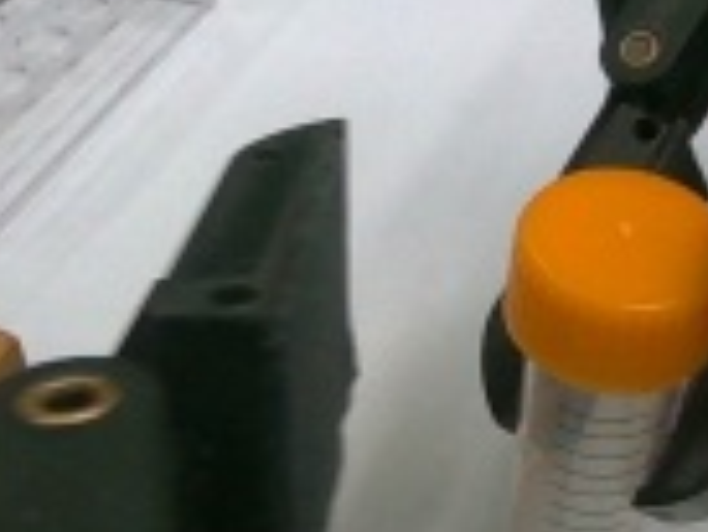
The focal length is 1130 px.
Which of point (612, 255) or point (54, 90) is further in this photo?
point (54, 90)

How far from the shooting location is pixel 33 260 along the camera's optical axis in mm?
344

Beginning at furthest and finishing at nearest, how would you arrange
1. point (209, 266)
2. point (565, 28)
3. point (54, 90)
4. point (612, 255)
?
point (565, 28)
point (54, 90)
point (612, 255)
point (209, 266)

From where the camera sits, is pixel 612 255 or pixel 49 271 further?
pixel 49 271

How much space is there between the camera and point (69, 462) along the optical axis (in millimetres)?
68

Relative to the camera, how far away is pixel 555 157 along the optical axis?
1.231 feet

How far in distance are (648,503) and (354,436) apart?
17.5cm

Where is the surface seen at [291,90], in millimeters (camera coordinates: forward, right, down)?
(406, -22, -64)

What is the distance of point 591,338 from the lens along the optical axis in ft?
0.344

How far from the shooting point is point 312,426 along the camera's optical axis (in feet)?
0.290

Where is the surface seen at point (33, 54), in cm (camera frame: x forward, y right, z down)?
(36.8, -10.2, -6.9)

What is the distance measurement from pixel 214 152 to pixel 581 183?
10.85 inches

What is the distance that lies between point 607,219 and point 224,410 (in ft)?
0.157

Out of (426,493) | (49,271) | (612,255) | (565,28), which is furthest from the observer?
(565,28)

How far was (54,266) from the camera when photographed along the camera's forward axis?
342 mm

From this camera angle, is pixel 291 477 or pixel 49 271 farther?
pixel 49 271

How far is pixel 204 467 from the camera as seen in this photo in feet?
0.273

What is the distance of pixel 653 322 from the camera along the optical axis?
103 millimetres

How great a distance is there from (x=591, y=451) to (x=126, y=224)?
10.18 inches

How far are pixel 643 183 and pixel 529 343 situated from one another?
21 mm

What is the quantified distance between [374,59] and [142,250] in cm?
12.6

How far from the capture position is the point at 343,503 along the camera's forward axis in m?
0.279

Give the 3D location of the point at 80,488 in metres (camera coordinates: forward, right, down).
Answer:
(0.066, -0.015, 0.012)
